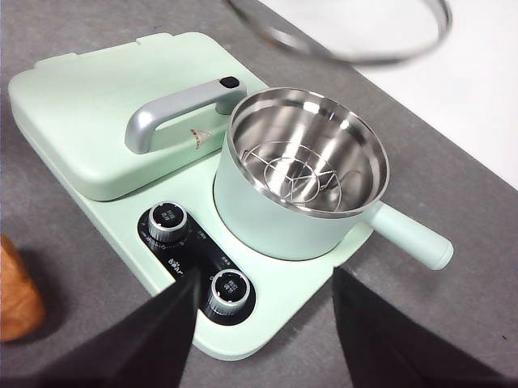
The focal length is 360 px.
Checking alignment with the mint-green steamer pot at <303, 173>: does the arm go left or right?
My answer: right.
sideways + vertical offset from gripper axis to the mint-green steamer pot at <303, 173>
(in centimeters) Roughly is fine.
Aligning the claw with the mint-green steamer pot at <303, 173> in the tool frame takes 4 cm right and 5 cm down.
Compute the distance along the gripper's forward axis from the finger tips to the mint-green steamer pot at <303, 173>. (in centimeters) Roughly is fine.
The mint-green steamer pot at <303, 173> is 26 cm ahead.
